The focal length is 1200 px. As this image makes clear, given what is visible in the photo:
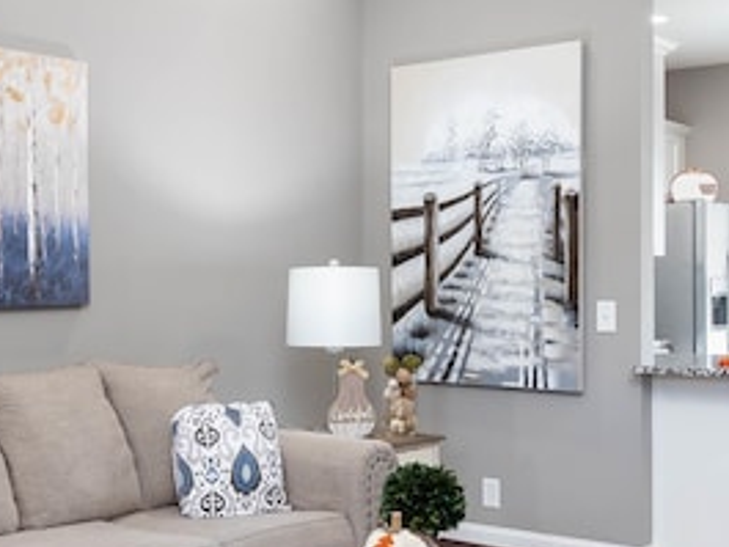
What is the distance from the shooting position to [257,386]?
16.6 feet

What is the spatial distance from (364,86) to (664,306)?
202 centimetres

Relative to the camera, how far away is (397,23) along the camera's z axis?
5.59 metres

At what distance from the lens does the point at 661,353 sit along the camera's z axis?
6.15 metres

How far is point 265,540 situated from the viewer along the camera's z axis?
360 centimetres

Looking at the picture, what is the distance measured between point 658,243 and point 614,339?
1.48m

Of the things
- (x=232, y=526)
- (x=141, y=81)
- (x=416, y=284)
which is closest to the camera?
(x=232, y=526)

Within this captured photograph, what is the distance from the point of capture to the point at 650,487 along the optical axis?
488 cm

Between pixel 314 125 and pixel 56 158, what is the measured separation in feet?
4.96

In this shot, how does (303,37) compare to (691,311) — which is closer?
(303,37)

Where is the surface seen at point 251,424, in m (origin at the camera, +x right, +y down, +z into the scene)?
(-0.38, 0.51, 4.01)

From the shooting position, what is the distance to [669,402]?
4.86 metres

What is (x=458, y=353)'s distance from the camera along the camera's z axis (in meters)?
5.30

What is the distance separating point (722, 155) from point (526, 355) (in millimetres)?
3403

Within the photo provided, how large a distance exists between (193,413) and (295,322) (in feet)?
2.87

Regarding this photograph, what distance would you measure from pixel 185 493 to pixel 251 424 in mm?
329

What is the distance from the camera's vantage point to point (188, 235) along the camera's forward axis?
4.75m

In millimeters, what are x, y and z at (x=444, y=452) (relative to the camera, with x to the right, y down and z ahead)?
(357, 808, 5385)

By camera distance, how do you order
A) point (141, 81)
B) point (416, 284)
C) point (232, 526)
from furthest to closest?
point (416, 284)
point (141, 81)
point (232, 526)

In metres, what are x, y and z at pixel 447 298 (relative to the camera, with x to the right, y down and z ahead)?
(0.36, 0.11, 5.34)

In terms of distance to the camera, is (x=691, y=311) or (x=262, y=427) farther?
(x=691, y=311)

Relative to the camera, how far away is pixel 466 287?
17.3 feet

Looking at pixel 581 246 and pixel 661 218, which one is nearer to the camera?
pixel 581 246
